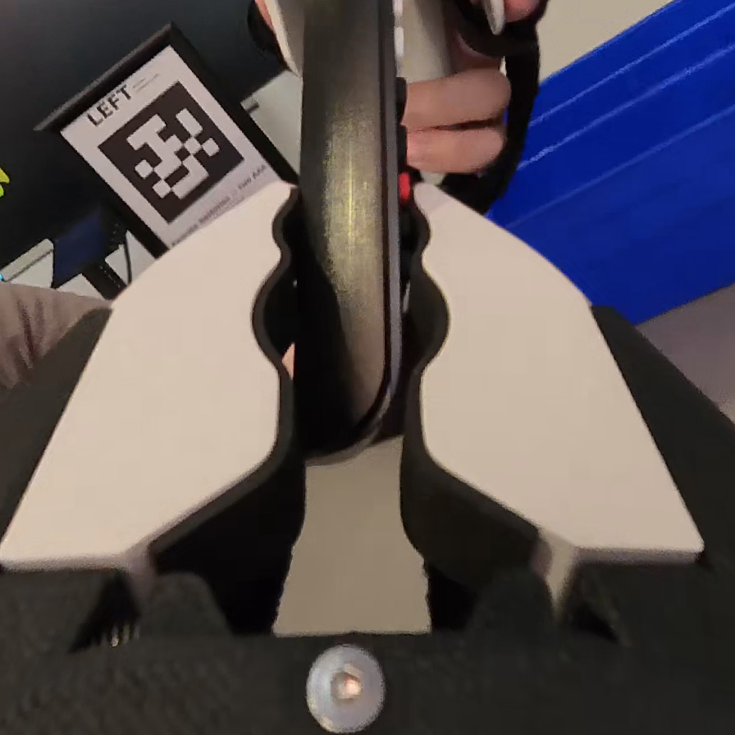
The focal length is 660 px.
Which is at less depth: the surface at x=366, y=332 or the surface at x=723, y=162?
1. the surface at x=366, y=332
2. the surface at x=723, y=162
1. the surface at x=366, y=332
Which is at less depth: the surface at x=596, y=184 or the surface at x=125, y=424?
1. the surface at x=596, y=184
2. the surface at x=125, y=424
2. the surface at x=125, y=424
What distance separates the surface at x=237, y=496 from the camera?
1. 0.07 metres
2. 0.11 metres
3. 0.16 metres
1. 0.07 metres
Along the viewing direction, how far away is the surface at x=275, y=413?
1. 0.03 metres
2. 0.02 metres
3. 0.08 metres
4. 0.05 metres
3. 0.08 metres
